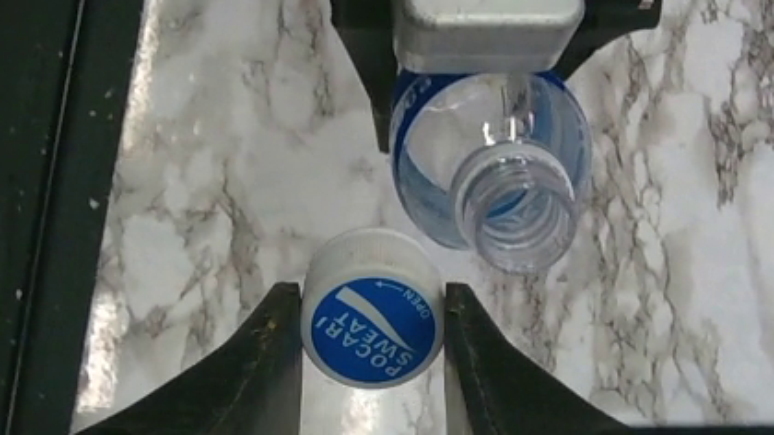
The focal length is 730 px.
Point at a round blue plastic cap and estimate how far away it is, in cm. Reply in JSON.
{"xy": [375, 334], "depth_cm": 14.1}
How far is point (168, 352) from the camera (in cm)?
41.2
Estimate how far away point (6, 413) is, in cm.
40.2
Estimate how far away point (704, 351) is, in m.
0.47
